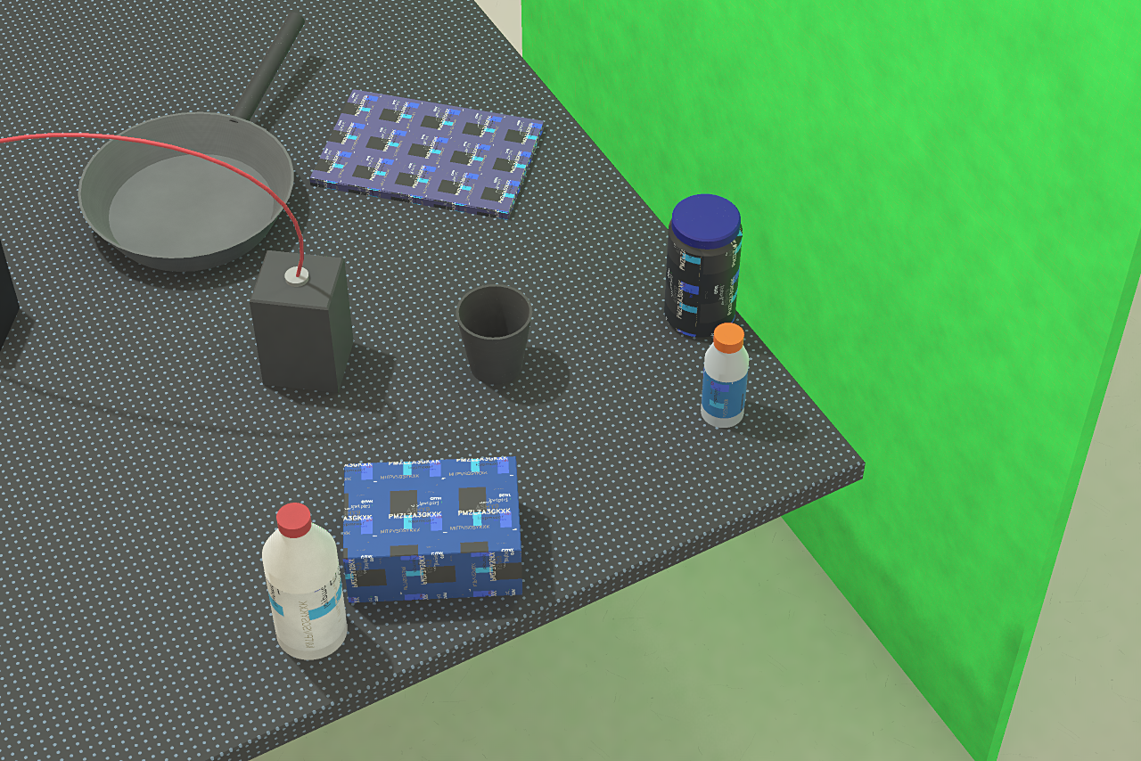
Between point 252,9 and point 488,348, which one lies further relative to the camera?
point 252,9

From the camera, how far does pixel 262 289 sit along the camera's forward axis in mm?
2079

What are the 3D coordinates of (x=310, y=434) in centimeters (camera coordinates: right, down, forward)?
(-26.8, 5.6, 212.1)

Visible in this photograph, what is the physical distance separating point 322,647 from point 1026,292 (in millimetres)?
882

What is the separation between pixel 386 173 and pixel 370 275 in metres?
0.15

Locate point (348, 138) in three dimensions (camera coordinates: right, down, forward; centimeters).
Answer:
(-26.0, -28.3, 240.7)

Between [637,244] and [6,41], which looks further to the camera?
[6,41]

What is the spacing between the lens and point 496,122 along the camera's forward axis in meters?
2.43

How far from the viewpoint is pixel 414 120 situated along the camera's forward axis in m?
2.43

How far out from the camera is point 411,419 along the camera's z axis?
7.003ft

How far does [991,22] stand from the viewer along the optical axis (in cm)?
213.7

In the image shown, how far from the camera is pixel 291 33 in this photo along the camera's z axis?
2.45 metres

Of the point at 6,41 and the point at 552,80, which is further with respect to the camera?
the point at 552,80

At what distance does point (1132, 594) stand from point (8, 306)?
5.512ft

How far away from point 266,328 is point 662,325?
0.43m

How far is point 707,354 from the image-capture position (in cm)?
207.7

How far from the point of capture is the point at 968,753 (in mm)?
2829
